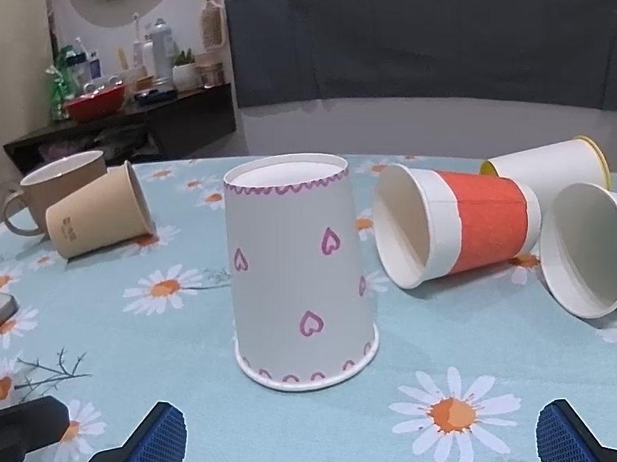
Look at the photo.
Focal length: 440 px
<question>Is the orange-banded cup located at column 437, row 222 too big across to fit between gripper fingers set to 3.4 centimetres?
(a) Yes
(b) No</question>
<answer>a</answer>
<question>left or right: which way must the orange-banded cup shift to be centred horizontally in the frame?
(a) right
(b) left</question>
<answer>b</answer>
